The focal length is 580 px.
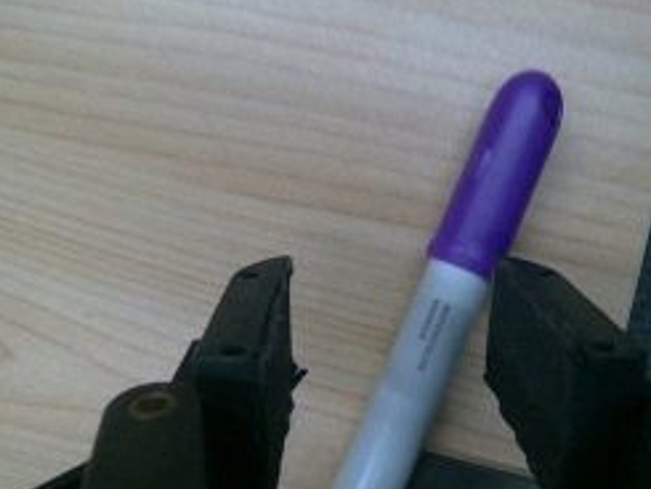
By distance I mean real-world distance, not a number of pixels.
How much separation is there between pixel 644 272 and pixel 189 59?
30.41 inches

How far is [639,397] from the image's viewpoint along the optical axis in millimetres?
69

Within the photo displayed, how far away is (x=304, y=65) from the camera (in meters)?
0.146

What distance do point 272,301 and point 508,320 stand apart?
37mm

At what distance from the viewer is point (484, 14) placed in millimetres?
143

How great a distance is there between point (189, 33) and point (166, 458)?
0.388 feet

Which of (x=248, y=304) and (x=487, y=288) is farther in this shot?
(x=487, y=288)

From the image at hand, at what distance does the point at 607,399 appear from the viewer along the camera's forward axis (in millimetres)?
69

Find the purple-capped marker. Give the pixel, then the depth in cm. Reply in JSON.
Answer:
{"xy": [445, 341], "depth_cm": 12.8}

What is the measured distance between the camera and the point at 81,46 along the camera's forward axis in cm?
15.0

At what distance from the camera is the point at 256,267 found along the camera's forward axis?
0.096 meters

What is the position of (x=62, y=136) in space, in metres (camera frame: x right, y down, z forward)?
(-0.066, -0.027, 0.148)

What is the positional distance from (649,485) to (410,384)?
0.207 feet

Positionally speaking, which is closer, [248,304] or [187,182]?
[248,304]

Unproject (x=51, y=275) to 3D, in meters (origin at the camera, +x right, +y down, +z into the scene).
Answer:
(-0.068, 0.008, 0.145)

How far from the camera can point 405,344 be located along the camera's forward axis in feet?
0.424

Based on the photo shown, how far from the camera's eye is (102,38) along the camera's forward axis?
0.493 feet
